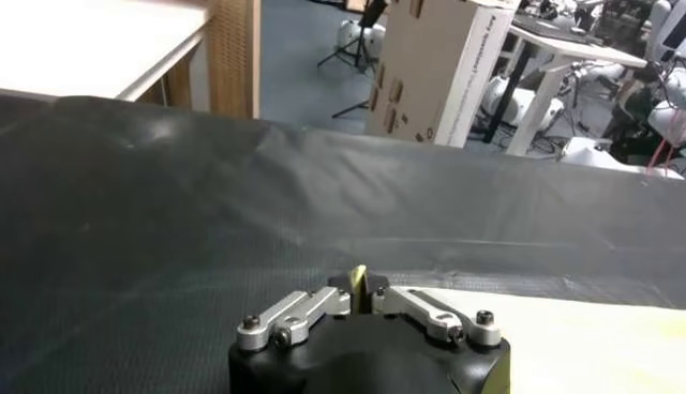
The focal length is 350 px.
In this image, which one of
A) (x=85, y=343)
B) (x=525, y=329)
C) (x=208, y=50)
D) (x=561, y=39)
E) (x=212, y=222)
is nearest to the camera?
(x=85, y=343)

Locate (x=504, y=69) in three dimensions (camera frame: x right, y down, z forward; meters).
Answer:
(1.528, -1.221, 3.315)

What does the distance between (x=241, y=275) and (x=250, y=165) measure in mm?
121

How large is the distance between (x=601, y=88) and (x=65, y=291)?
17.205 ft

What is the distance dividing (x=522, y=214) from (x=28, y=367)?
35.1 cm

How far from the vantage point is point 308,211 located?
0.896 feet

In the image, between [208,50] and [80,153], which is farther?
[208,50]

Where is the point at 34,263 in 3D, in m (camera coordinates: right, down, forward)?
(-0.174, 0.037, 0.197)

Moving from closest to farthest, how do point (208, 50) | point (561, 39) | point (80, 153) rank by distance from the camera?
point (80, 153) → point (208, 50) → point (561, 39)

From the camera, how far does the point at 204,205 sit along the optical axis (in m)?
0.259

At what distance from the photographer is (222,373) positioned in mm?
169

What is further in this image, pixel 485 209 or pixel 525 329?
pixel 485 209

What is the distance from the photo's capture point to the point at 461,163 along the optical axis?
0.375 metres

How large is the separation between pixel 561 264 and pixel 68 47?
620 mm

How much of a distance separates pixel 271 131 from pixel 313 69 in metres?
2.901

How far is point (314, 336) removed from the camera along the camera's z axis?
159 millimetres

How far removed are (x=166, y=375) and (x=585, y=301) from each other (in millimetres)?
269

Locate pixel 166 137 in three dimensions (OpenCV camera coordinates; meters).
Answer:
(-0.161, -0.055, 0.319)

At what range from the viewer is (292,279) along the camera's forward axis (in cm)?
21.9

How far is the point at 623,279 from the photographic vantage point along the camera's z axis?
27.3 cm

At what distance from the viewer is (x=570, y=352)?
208 mm

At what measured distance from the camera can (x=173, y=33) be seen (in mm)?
605

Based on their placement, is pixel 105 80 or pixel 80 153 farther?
pixel 105 80
